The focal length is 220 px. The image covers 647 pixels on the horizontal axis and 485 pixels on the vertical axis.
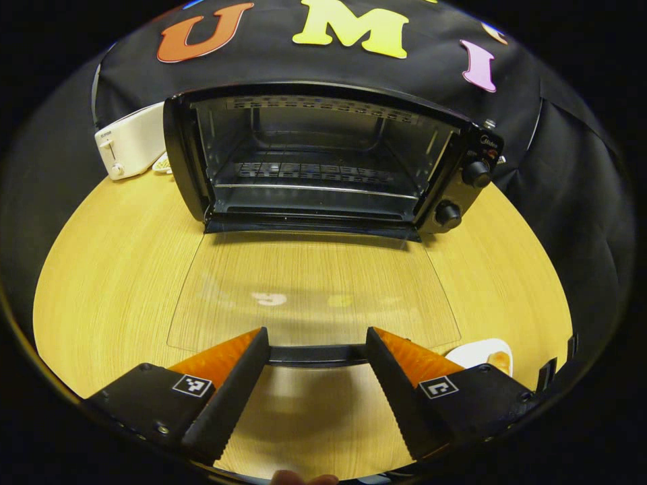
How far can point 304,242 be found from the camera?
250 millimetres

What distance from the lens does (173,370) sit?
0.070 meters

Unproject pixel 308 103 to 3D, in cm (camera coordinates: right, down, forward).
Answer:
(-1.2, -12.8, 14.0)

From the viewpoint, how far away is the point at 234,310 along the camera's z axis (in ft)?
0.605

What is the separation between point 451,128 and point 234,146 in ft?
0.836

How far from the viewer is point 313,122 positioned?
1.048 ft

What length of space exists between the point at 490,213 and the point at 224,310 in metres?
0.512

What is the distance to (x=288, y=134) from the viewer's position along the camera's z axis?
1.082ft

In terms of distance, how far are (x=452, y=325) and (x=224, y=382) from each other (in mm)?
231

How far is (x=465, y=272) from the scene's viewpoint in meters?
0.246

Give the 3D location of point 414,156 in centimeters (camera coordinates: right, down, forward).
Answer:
(11.3, -12.3, 23.3)

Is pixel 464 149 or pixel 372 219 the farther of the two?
pixel 372 219

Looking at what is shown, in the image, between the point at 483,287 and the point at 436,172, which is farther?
the point at 483,287

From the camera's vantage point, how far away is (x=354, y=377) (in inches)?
6.07

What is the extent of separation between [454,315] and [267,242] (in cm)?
24.1

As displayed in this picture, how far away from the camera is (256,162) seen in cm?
26.6

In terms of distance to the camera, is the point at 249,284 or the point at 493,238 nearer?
the point at 249,284

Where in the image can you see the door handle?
(316,353)
